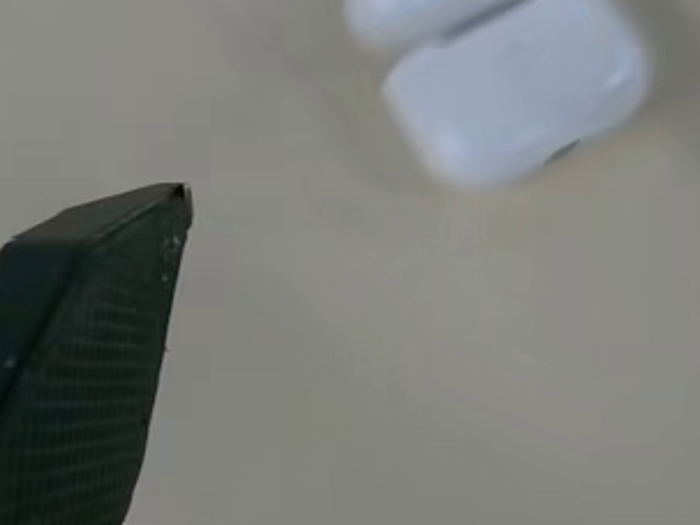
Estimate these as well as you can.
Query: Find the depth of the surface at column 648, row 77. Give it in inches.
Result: About 7.3 in
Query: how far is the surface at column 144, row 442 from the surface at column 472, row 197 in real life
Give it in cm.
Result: About 10.9 cm
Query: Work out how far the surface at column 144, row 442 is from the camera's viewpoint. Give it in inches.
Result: About 3.6 in
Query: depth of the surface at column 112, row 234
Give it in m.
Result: About 0.081 m
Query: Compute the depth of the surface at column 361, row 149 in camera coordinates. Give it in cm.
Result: About 19.6 cm
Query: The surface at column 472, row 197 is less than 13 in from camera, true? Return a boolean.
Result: True
